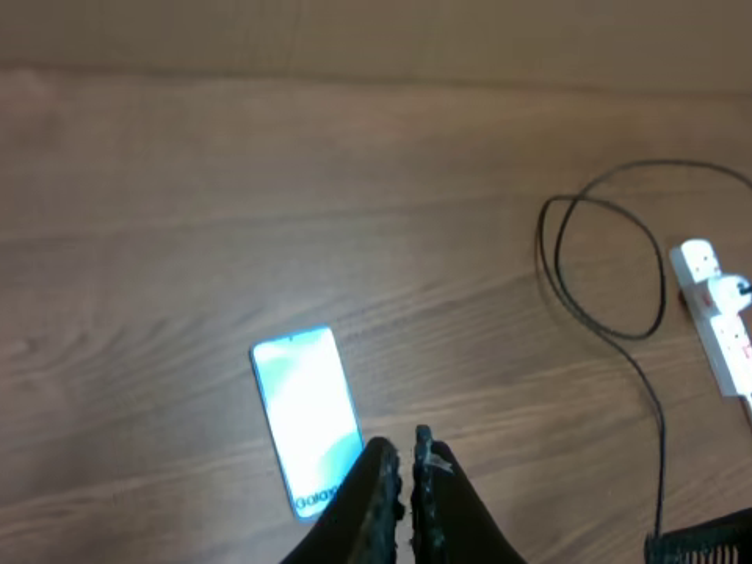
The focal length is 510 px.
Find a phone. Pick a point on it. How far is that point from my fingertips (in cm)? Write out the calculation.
Where the fingertips would meet: pixel (408, 463), depth ~ 9.5 cm
Phone: pixel (295, 359), depth ~ 46.8 cm
Ahead = object depth - fingertip depth = 46.8 - 9.5 = 37.3 cm
Right of the fingertips ~ -10.8 cm
Down from the fingertips ~ 3.7 cm
Straight-line distance = sqrt(ahead**2 + right**2 + down**2) = sqrt(37.3**2 + (-10.8)**2 + 3.7**2) = 39.0 cm
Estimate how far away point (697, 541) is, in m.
0.328
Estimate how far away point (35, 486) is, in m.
0.379
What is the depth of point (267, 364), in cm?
45.9
